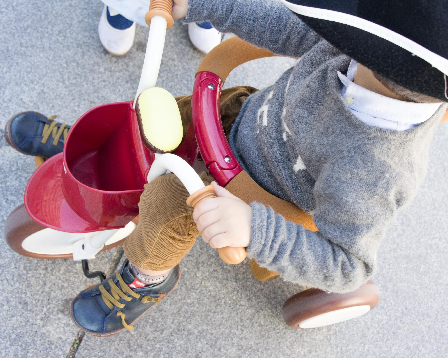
Query: distance camera the red bucket basket
No need to be exact. Tell me briefly.
Result: The camera is 0.66 metres from the red bucket basket.
Query: Determine whether the spot at pixel column 427, row 9 is positioned farther from the camera than the navy leather sneaker seen at column 118, row 302. Write 1 for yes and 0 for no.
Result: 0
Query: Camera-to-spot at pixel column 416, row 307 range? No need to be exact. Tell me briefly.
Result: It's roughly 0.82 metres from the lens.
Query: Say whether the spot at pixel column 59, row 32 is located less than 1.9 metres from the camera that shot this. Write 1 for yes and 0 for no.
Result: 1
Query: What's the distance from my viewpoint to the spot at pixel column 163, row 180? No need to be exact. Tell me briefly.
Result: Depth: 0.56 metres.
